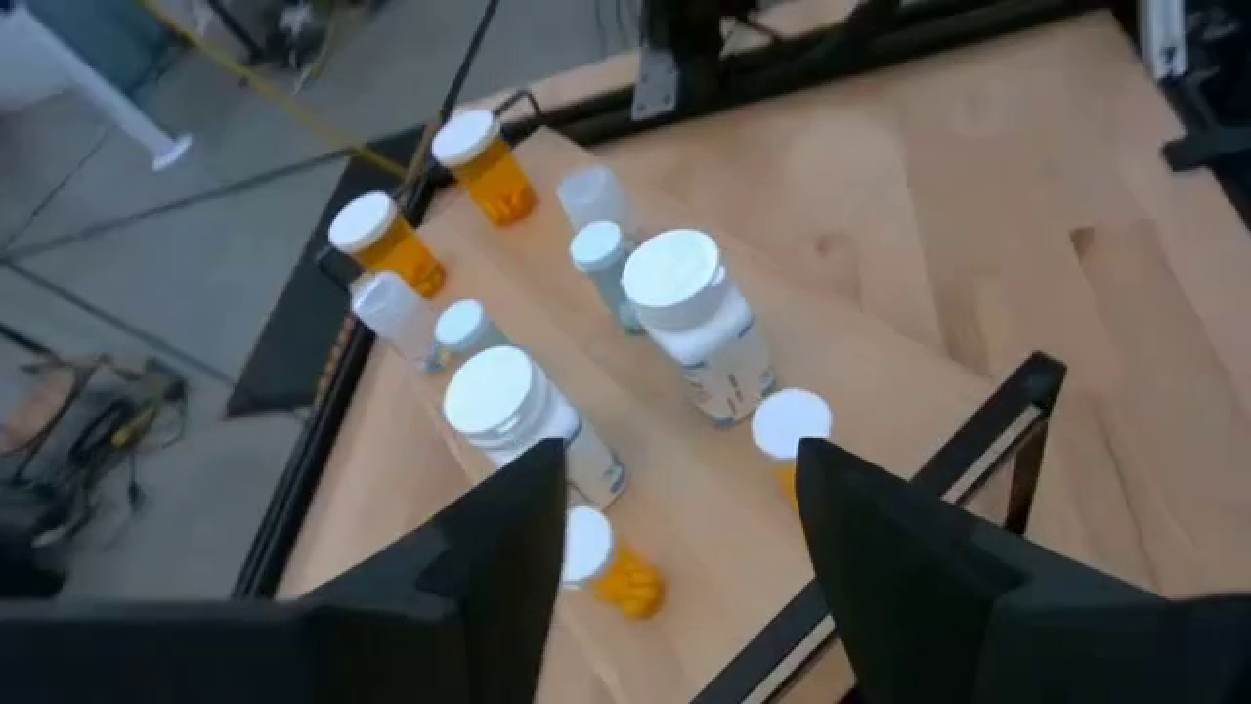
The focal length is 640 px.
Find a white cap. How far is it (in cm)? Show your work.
Location: (792, 417)
Opposite edges: (757, 443), (821, 401)
Size in the image = sqrt((821 - 757)^2 + (443 - 401)^2) = 77 px
Physical size ≈ 2.6 cm
Depth = focal length * physical size / size in the image = 640 * 2.6 / 77 = 21.6 cm
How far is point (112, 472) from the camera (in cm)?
226.8
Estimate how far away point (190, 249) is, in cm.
310.2
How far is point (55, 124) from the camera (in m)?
4.914
